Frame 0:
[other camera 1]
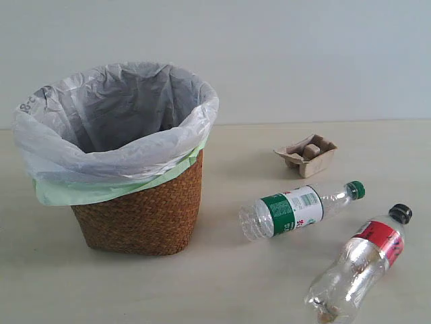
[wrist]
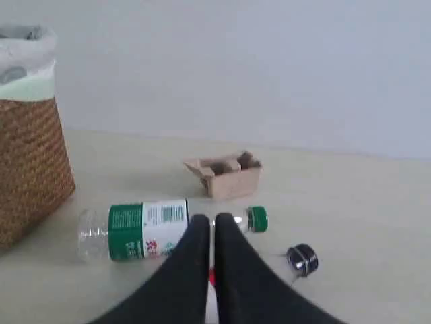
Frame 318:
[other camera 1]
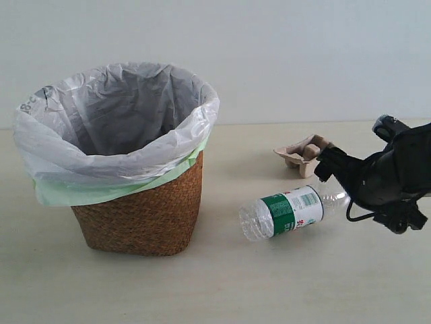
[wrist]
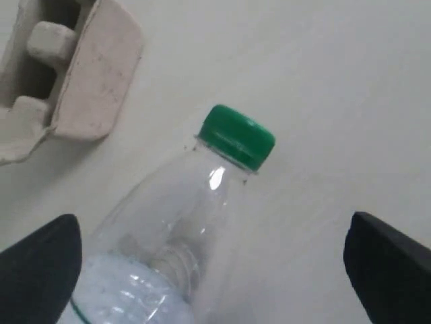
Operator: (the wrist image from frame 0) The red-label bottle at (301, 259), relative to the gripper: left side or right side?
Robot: Right.
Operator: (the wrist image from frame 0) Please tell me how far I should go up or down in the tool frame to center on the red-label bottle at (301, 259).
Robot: Down 0.158 meters.
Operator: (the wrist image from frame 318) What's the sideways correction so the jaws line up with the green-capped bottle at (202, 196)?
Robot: Left 0.005 meters.
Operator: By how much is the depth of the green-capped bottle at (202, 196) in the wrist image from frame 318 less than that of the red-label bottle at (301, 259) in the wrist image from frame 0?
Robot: 0.168 meters.
